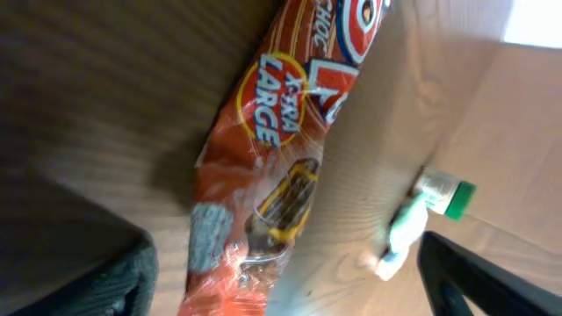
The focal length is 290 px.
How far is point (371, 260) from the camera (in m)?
0.469
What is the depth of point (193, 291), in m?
0.080
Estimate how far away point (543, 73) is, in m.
0.612
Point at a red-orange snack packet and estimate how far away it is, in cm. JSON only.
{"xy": [260, 158], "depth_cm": 9.4}
